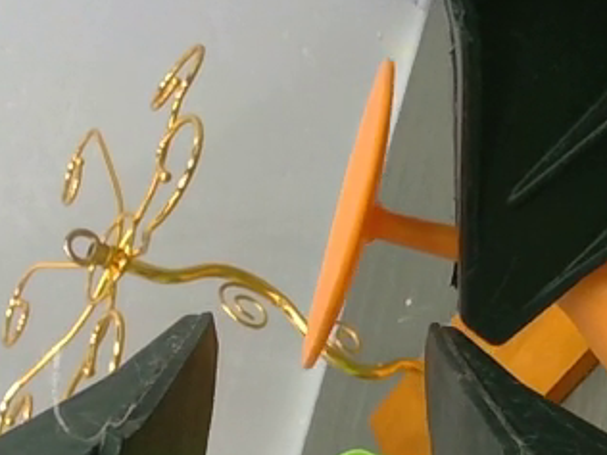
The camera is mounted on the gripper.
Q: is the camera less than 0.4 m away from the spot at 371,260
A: No
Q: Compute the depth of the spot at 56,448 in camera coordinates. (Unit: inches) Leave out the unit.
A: 3.2
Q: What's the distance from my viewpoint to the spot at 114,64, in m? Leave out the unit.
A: 0.720
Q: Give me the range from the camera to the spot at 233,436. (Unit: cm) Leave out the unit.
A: 75.9
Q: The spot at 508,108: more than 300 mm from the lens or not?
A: No
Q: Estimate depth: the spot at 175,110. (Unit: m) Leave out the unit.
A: 0.734
